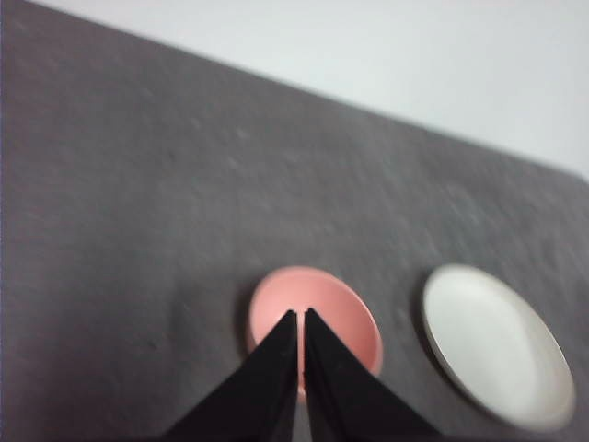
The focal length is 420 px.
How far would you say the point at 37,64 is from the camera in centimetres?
50.8

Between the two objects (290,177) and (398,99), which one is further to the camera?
(398,99)

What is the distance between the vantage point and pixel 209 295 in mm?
394

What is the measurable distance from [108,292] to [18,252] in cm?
7.8

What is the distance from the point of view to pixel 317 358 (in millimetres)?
92

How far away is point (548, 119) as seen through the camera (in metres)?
0.907

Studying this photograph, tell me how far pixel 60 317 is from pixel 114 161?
0.190 metres

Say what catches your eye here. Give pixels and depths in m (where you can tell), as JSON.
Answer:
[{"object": "plate", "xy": [497, 345], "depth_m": 0.510}, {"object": "bowl", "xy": [326, 316]}]

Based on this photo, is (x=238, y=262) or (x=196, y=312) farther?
(x=238, y=262)

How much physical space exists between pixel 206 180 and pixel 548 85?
28.90 inches

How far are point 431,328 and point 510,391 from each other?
0.395ft

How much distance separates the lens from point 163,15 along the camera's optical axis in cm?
63.4

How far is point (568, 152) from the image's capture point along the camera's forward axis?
3.249 ft

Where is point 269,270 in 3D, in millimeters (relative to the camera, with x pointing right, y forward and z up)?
(-34, 444, -52)

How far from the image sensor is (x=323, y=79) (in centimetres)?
75.8

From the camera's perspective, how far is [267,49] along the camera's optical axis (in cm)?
70.0

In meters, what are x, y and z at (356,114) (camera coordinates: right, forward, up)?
(0.103, 0.784, 0.201)

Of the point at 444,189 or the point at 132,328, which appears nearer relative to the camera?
the point at 132,328
